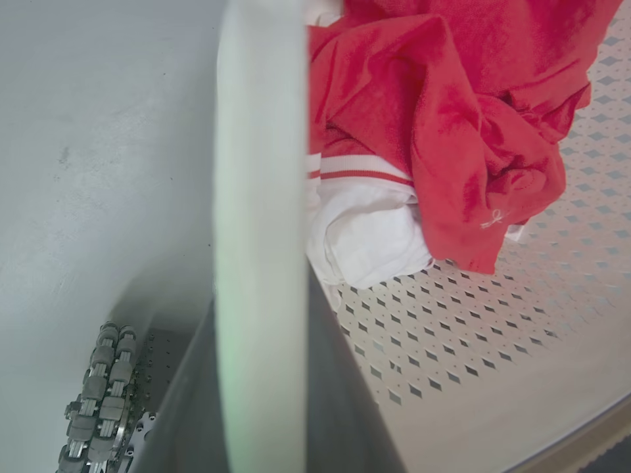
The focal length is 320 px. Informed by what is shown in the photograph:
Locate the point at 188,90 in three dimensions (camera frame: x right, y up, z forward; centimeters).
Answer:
(-14.7, 17.1, 35.6)

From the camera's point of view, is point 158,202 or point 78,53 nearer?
point 78,53

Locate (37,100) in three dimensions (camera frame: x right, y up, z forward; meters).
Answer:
(-0.305, 0.150, 0.309)

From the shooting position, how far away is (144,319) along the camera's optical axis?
1.447 feet

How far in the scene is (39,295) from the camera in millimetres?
378

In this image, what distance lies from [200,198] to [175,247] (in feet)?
0.259

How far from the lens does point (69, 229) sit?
36.5cm

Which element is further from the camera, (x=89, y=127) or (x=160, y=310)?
(x=160, y=310)

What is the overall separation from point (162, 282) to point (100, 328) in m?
0.101

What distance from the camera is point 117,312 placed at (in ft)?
1.391

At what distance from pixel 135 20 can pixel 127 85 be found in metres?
0.067

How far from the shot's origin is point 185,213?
16.49 inches

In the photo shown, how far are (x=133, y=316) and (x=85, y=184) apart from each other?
0.195 m

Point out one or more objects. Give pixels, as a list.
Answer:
- white handle (259, 164)
- laundry basket (516, 315)

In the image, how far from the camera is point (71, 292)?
393 millimetres

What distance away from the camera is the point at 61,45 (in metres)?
0.301

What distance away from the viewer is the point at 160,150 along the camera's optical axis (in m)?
0.373

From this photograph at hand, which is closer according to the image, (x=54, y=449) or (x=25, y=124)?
(x=25, y=124)
